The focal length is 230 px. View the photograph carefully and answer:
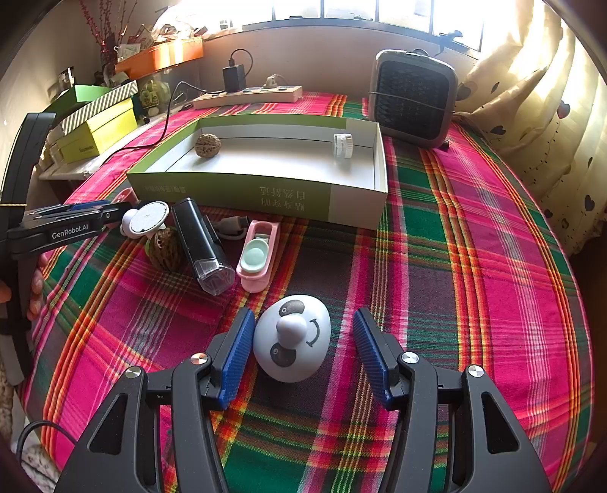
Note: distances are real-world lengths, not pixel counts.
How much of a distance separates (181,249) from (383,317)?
133 millimetres

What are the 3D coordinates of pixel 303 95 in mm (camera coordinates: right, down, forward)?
(5, -369, 451)

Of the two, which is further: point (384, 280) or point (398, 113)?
point (398, 113)

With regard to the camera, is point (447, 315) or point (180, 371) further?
point (447, 315)

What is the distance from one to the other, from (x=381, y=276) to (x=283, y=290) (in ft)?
0.204

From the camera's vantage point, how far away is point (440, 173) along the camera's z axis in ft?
0.742

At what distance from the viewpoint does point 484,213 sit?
186 millimetres

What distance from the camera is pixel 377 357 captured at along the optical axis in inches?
3.05

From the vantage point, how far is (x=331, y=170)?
217mm

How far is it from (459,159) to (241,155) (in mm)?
302

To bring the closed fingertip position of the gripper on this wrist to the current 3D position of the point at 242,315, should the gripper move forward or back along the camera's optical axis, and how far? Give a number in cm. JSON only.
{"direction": "back", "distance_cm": 2.4}

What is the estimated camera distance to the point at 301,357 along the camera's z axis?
94 millimetres

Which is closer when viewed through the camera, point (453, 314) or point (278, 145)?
point (453, 314)

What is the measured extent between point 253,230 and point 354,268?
0.223ft

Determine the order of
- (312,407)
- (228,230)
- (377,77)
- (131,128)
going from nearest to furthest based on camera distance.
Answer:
(312,407) < (228,230) < (377,77) < (131,128)

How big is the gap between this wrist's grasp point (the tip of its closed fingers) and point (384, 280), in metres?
0.057

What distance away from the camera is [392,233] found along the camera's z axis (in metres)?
0.166

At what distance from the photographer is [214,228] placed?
16.1cm

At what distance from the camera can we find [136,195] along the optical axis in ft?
0.651

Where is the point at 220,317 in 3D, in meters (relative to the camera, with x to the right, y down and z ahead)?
(-0.047, 0.037, 0.126)

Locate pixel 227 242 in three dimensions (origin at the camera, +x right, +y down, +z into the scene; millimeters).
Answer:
(-53, -8, 162)

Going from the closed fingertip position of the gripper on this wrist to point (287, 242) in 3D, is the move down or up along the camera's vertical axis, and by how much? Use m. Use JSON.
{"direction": "up", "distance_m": 0.045}

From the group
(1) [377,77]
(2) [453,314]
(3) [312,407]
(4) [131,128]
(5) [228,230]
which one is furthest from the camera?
(4) [131,128]

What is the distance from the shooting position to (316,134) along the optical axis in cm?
25.4

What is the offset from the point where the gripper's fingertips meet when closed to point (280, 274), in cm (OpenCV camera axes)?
(-1.4, -2.4, 1.6)

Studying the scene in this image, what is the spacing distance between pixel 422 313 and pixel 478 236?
107 millimetres

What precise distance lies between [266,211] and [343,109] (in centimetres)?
32.5
